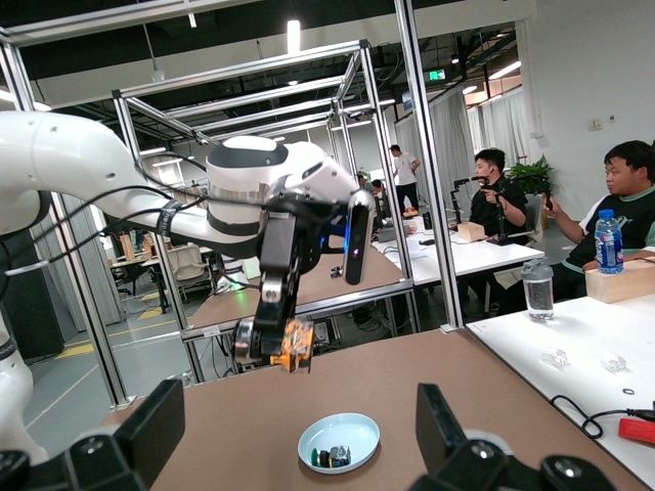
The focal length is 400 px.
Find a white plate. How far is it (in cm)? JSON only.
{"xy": [353, 430], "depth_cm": 91.4}
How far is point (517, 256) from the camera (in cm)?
208.5
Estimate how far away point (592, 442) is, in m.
0.745
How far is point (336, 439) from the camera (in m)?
0.893
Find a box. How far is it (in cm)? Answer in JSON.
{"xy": [472, 232], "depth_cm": 262.8}
